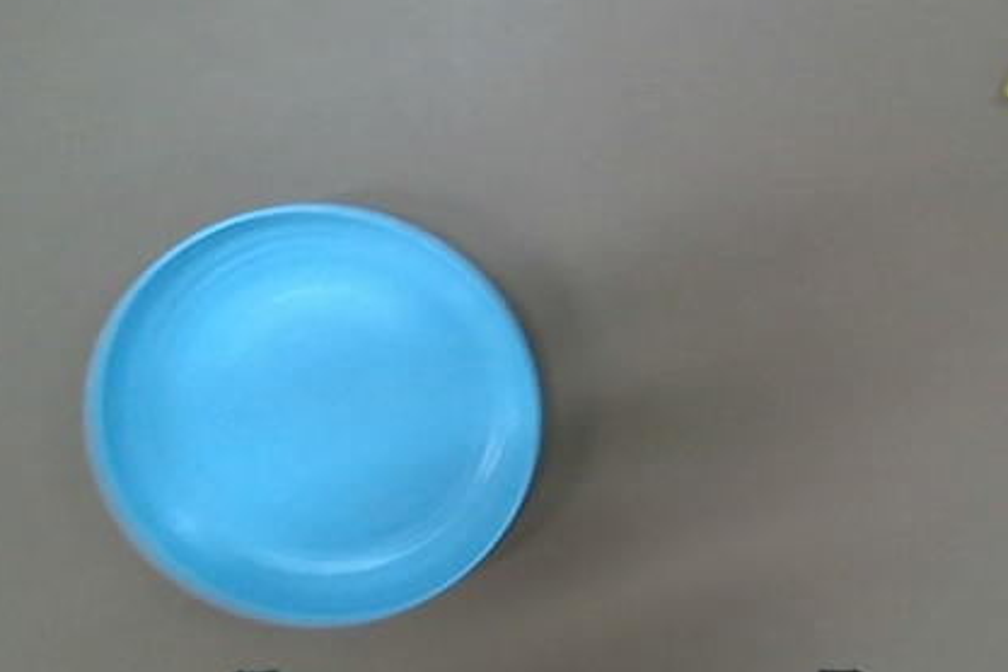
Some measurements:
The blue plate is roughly 0.20 m across.
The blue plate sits 0.44 m from the camera.
